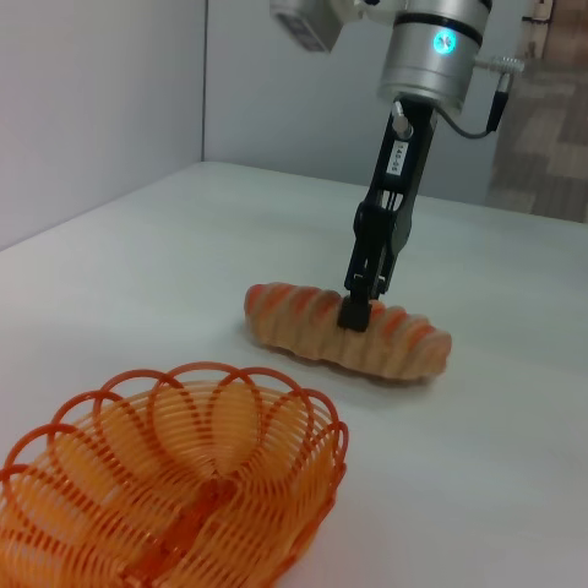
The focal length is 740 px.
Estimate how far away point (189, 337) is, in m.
0.504
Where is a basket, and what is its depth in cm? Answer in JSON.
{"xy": [192, 483], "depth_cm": 35.1}
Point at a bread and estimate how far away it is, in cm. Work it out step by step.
Position in the image: (293, 319)
Endpoints: (245, 306), (446, 356)
Apparent size = sqrt((446 - 245)**2 + (356 - 306)**2) = 207 px
Actual size ~ 13.6 cm
Depth = focal length * actual size / apparent size = 740 * 13.6 / 207 = 48.6 cm
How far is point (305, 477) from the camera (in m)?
0.351
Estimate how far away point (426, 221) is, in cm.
76.9
